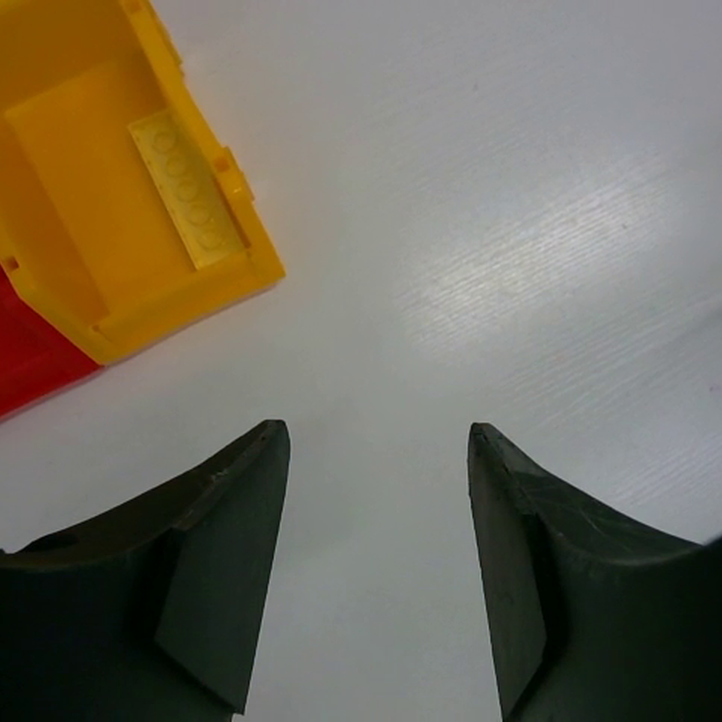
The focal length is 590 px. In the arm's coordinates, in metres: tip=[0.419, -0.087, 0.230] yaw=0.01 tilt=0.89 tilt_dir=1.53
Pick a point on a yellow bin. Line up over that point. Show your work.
Yellow bin: pixel (101, 187)
Where the gripper would land: (367, 395)
Gap right in the picture ≈ -0.159 m
Gap up in the picture ≈ 0.127 m
Picture right, in the arm's axes = (cos(yaw), sin(yaw)) = (cos(0.01), sin(0.01)) = (1.000, 0.010)
Picture up, in the arm's axes = (-sin(yaw), cos(yaw)) = (-0.010, 1.000)
Move = gap right · picture right + gap up · picture up = -0.159 · (1.000, 0.010) + 0.127 · (-0.010, 1.000) = (-0.160, 0.125) m
Goal = tip + move = (0.419, -0.087) + (-0.160, 0.125) = (0.259, 0.038) m
Length of the move = √((-0.160)² + 0.125²) = 0.203 m
Lined up already (within 0.02 m)? 0.203 ≥ 0.02, so no
